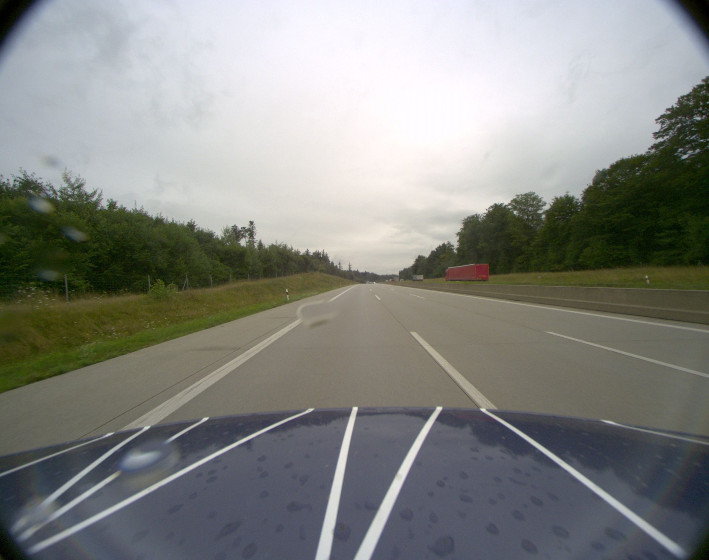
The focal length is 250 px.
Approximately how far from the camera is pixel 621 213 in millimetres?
41179

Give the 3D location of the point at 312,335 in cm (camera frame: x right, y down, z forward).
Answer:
(-136, 165, 784)

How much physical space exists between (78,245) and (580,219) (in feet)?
233

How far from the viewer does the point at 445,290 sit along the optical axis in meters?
29.5

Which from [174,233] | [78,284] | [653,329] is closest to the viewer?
[653,329]

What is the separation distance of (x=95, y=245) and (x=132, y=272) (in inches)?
224

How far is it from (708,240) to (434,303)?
38298 millimetres

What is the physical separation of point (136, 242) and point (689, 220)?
6886 cm

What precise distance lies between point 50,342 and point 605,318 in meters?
18.1

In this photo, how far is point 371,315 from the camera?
11860 millimetres

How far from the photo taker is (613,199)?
137 ft

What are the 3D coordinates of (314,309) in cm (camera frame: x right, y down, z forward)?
(-242, 159, 1472)

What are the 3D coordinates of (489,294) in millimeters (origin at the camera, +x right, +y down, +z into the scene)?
(10354, 884, 19322)

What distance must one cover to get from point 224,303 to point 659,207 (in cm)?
6431

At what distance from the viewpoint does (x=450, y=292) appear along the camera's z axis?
2725 centimetres

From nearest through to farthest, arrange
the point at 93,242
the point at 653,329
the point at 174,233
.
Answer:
the point at 653,329, the point at 93,242, the point at 174,233

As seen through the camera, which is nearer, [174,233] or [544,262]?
[174,233]

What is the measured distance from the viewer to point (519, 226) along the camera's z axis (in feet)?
252

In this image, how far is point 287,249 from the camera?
79.4 meters

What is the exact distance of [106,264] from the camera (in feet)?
80.0

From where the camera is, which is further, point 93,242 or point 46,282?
point 93,242

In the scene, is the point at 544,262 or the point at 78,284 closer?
the point at 78,284

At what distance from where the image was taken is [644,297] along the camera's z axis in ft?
28.6
